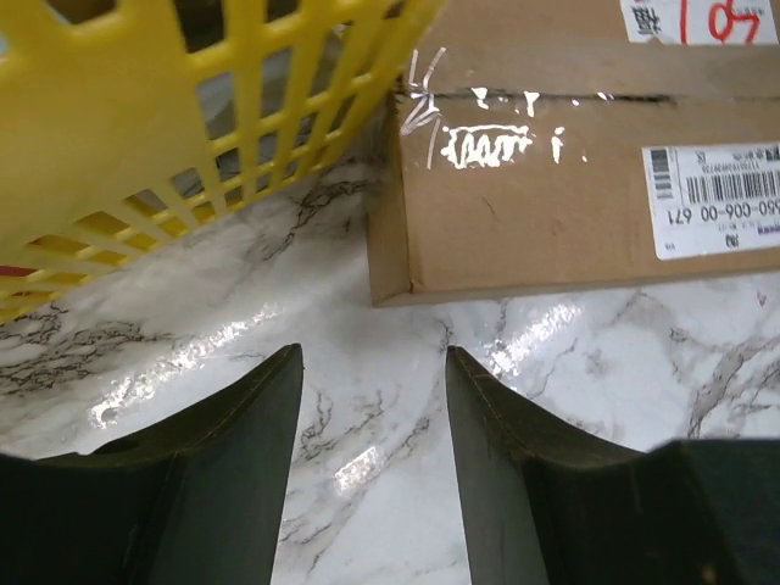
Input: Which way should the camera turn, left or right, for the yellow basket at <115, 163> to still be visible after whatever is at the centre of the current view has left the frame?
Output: left
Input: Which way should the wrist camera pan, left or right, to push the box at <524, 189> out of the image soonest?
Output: left
